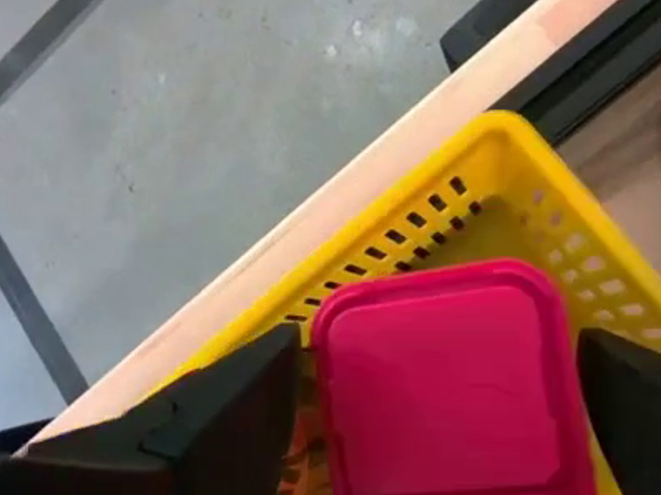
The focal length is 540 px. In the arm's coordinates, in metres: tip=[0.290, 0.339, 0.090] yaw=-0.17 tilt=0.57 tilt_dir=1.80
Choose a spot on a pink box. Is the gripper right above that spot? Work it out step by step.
Pink box: at (450, 382)
Spot straight below the gripper: (441, 348)
Error right in the image ≈ 0.005 m
Error up in the image ≈ -0.005 m
Image right, in the arm's axes = (cos(yaw), sin(yaw)) = (cos(-0.17), sin(-0.17)) = (0.986, -0.169)
Image up, in the arm's axes = (-sin(yaw), cos(yaw)) = (0.169, 0.986)
Move = error right × image right + error up × image up = 0.005 × (0.986, -0.169) + (-0.005) × (0.169, 0.986) = (0.004, -0.006) m
Goal = tip + move = (0.290, 0.339) + (0.004, -0.006) = (0.294, 0.333) m
Length of the move = √(0.004² + (-0.006)²) = 0.007 m
Lined up (within 0.02 m)? 0.007 < 0.02, so yes
